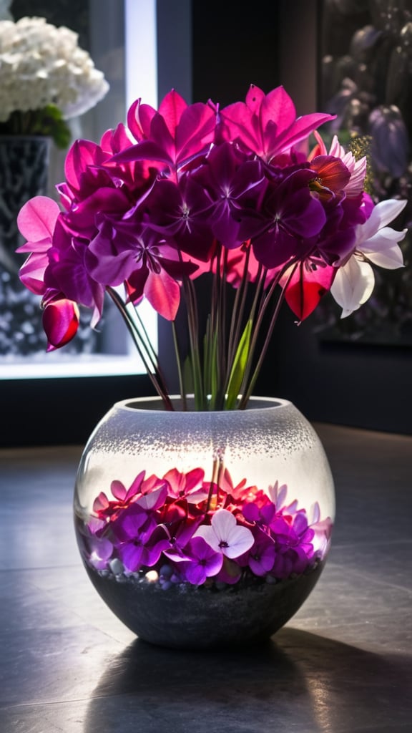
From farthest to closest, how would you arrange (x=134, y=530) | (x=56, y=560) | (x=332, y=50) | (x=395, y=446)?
1. (x=332, y=50)
2. (x=395, y=446)
3. (x=56, y=560)
4. (x=134, y=530)

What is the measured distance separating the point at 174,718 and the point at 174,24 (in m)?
3.62

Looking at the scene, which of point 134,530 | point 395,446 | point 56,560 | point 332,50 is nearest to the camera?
point 134,530

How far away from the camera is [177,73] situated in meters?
4.27

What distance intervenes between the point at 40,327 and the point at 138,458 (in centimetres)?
303

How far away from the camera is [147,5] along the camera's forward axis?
14.1 feet

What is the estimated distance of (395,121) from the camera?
3895mm

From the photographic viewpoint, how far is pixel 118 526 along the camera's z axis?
3.78 feet

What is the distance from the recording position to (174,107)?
112cm

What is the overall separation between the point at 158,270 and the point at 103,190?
3.9 inches

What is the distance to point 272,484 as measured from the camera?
1.15 metres

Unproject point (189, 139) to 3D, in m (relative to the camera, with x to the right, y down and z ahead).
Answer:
(-0.02, -0.23, 1.11)

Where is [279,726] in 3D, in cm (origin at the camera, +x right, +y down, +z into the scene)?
(7, 33, 102)

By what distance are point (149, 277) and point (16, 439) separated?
9.34 ft

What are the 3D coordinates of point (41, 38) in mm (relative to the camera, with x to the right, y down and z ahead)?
(-553, -1100, 3736)

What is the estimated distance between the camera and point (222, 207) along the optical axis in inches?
42.9

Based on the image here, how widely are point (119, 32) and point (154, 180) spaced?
3.39 meters

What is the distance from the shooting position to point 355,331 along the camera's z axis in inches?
165

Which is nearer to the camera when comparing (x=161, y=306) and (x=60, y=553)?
(x=161, y=306)

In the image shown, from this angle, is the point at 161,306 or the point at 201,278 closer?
the point at 161,306

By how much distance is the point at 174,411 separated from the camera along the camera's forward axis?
1.16 metres

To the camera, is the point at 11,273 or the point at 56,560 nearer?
the point at 56,560

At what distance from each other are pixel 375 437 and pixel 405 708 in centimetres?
277
